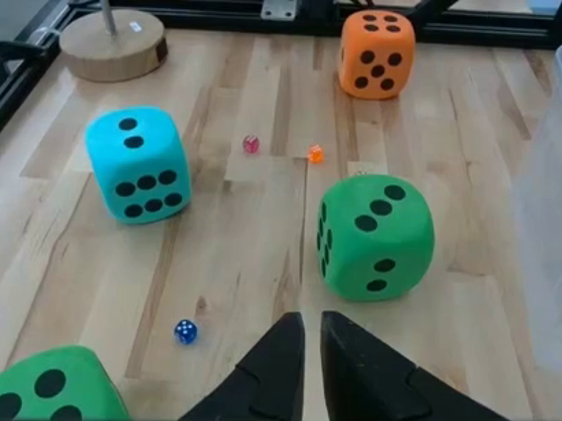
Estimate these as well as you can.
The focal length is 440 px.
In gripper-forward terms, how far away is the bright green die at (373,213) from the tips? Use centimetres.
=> 23.0 centimetres
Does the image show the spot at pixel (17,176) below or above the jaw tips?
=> above
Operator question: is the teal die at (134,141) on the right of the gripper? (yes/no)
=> no
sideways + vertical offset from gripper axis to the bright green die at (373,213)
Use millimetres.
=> right: 65 millimetres, down: 34 millimetres
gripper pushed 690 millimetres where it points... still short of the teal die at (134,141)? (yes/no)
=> no
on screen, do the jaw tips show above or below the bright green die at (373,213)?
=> below
